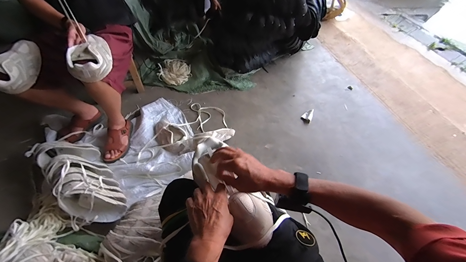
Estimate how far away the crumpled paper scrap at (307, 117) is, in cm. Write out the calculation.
Edges: (303, 121), (314, 109)
True span: about 11.4 cm
Span in the image = sqrt((314 - 303)^2 + (121 - 109)^2) = 16 px
Focal length: about 210 px
Distance from the camera = focal length * true span / span in the image = 210 * 11.4 / 16 = 149.6 cm
